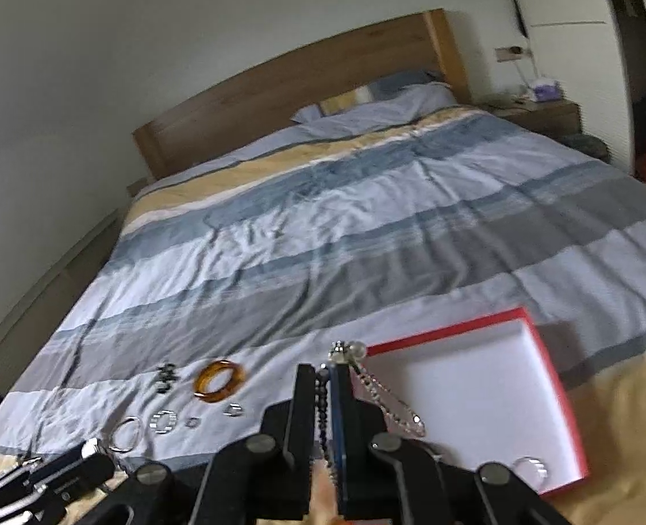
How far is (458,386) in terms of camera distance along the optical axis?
0.340m

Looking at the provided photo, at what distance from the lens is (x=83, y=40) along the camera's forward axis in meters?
1.484

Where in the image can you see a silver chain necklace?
[388,400]

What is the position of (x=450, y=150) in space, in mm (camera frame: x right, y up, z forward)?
(369, 328, 945)

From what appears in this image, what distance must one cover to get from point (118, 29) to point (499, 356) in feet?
7.709

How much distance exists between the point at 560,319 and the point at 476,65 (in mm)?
1782

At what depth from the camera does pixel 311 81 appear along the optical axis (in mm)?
1645

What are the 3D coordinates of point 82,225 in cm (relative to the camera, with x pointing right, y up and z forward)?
(-146.3, 24.7, 178.0)

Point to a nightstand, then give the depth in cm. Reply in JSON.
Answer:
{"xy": [541, 116], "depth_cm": 135.5}

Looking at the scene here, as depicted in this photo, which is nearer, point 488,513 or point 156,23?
point 488,513

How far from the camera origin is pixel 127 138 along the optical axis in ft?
6.013

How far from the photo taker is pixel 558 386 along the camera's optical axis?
0.251m

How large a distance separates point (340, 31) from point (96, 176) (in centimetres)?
175.1

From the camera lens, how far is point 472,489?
5.9 cm

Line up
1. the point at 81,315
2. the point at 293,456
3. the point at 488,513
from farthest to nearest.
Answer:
1. the point at 81,315
2. the point at 293,456
3. the point at 488,513

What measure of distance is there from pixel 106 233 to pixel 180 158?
72.6 centimetres

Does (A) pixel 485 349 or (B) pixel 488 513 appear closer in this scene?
(B) pixel 488 513

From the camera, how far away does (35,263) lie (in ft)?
4.524

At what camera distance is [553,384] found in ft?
0.873
